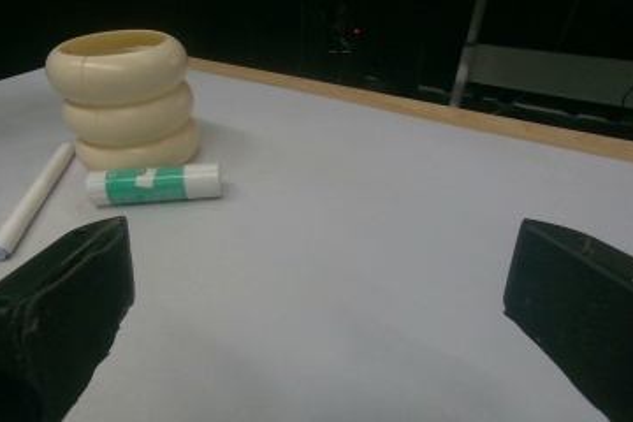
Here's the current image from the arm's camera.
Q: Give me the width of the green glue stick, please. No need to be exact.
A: 24 mm
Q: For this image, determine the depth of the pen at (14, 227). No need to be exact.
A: 254 mm
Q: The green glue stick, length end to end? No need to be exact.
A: 95 mm
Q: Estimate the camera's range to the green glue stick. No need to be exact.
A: 278 mm
